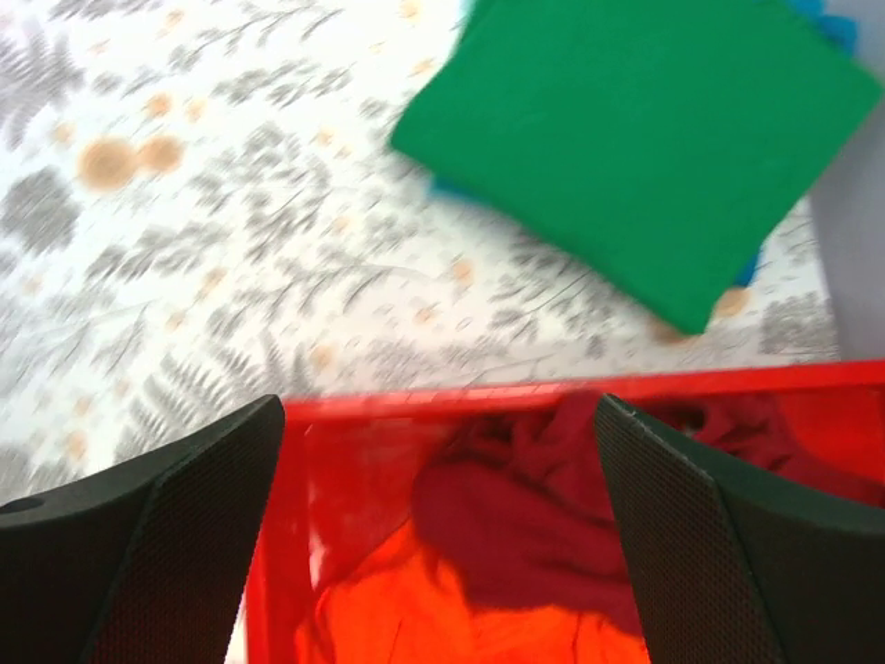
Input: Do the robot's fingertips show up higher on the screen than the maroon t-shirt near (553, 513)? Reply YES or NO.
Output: YES.
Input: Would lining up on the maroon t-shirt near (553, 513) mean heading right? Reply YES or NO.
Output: YES.
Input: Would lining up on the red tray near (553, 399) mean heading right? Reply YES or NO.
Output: YES.
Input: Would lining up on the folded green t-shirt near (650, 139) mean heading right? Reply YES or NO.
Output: YES.
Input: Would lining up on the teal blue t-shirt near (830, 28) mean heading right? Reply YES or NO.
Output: YES.
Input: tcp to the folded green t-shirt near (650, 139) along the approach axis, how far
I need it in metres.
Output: About 0.233m.
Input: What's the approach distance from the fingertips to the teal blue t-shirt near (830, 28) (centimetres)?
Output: About 30.3cm.
